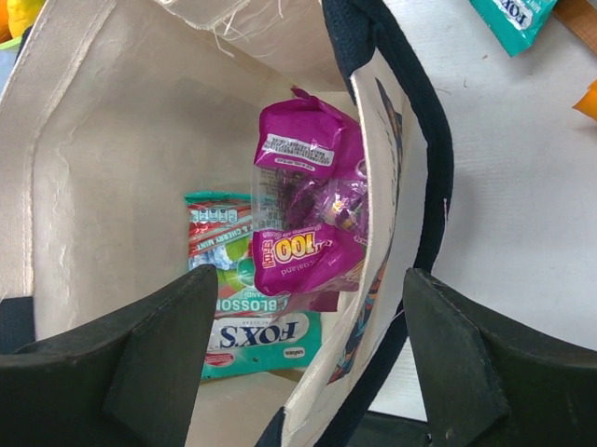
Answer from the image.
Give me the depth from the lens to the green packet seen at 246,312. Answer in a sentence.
Seen from the camera, the green packet seen at 246,312 lies at a depth of 0.371 m.
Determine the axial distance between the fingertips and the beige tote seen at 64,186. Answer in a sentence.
To be level with the beige tote seen at 64,186, the gripper must still advance 0.112 m.
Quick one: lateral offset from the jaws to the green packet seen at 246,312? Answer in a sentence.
Compared with the fingertips, the green packet seen at 246,312 sits off to the side by 0.061 m left.
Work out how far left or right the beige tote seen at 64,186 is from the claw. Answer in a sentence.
The TCP must translate sideways to align with the beige tote seen at 64,186, by 0.168 m left.
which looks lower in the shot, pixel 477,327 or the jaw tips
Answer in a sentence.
In the shot, pixel 477,327 appears lower than the jaw tips.
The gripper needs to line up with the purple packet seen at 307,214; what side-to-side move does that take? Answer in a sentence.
The left/right displacement of the purple packet seen at 307,214 relative to the tool tip is 0.004 m left.
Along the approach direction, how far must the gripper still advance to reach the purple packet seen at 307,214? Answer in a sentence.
Depth-wise, along the approach, the purple packet seen at 307,214 lies in front of the fingers by 0.129 m.
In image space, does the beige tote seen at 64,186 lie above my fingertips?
Yes.
